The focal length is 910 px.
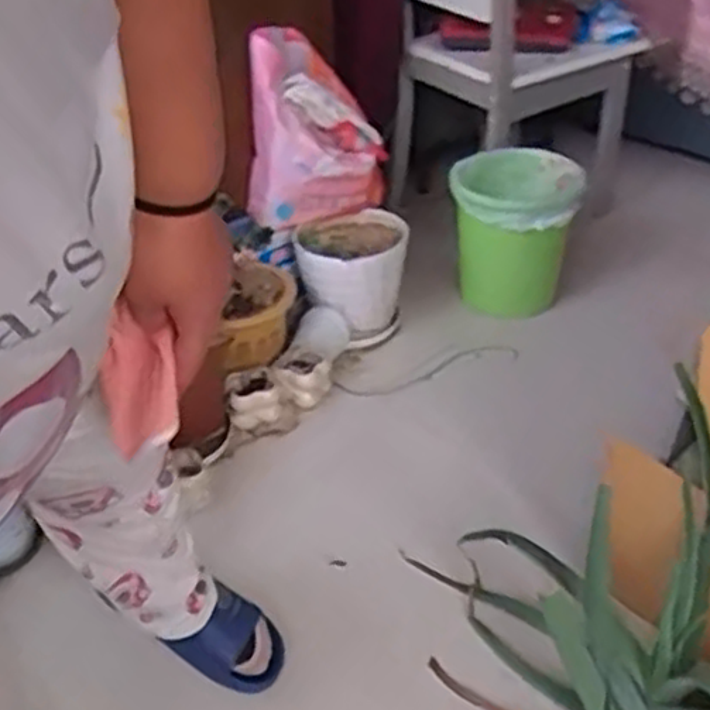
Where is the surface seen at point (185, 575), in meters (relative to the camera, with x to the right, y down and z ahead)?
(-0.216, 0.281, 1.128)

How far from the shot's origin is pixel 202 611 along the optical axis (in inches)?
45.37

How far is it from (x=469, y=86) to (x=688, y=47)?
0.651m

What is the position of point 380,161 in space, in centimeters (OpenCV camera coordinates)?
(4.9, -39.0, 191.0)

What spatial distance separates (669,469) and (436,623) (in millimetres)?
400

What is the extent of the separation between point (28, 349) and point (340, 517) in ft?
3.921

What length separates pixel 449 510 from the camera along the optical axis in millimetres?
1453

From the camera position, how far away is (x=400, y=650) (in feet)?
4.105

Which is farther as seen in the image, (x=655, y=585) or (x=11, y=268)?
(x=655, y=585)

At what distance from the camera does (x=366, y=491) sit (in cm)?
151.6

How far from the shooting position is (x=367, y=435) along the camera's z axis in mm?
1644

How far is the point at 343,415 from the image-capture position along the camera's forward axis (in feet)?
5.584

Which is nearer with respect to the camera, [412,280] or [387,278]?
[387,278]

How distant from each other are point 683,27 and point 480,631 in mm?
1746

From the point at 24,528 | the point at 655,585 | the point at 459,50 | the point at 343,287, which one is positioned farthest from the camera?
the point at 459,50

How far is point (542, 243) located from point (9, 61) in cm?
174.4

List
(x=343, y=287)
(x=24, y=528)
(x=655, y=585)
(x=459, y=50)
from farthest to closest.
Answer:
(x=459, y=50)
(x=343, y=287)
(x=24, y=528)
(x=655, y=585)

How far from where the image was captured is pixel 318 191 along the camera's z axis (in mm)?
1878

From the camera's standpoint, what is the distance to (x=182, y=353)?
59.7cm

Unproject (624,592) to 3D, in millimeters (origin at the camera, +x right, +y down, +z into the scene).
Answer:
(375, 333, 1272)

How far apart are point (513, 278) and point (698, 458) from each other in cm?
95.6

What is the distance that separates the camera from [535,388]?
1.761 meters

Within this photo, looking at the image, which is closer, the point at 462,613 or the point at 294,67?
the point at 462,613
